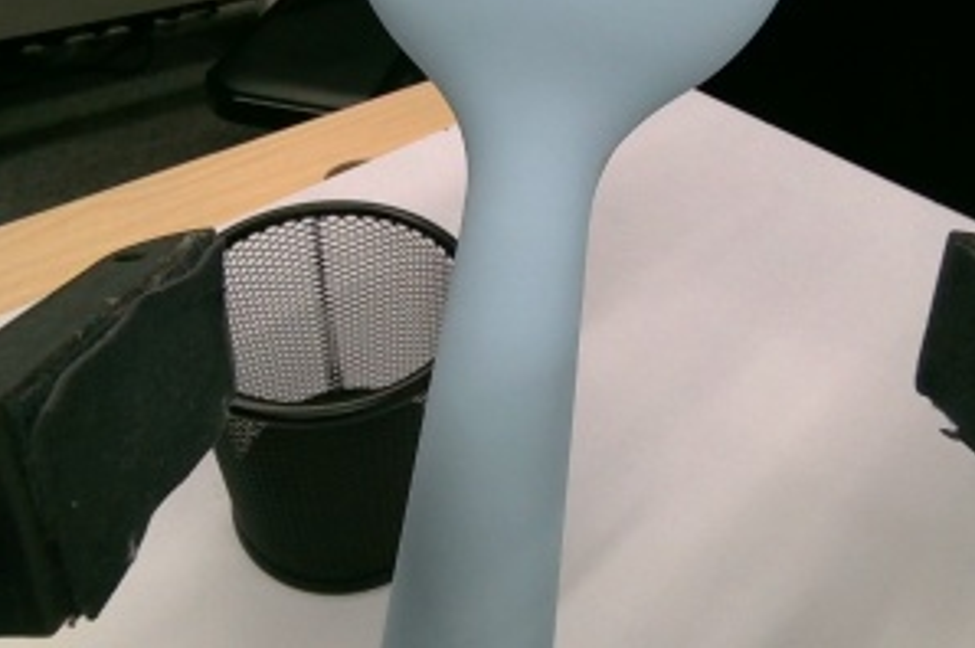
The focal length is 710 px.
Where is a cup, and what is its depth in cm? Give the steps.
Location: (335, 263)
Endpoints: (327, 591), (339, 205)
Size in the image = sqrt((339 - 327)^2 + (591 - 205)^2) = 386 px
Real size ≈ 12.8 cm
Depth = focal length * real size / size in the image = 710 * 12.8 / 386 = 23.5 cm
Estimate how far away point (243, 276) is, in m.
0.228
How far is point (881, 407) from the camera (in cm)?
31.9
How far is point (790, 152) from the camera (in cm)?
48.8
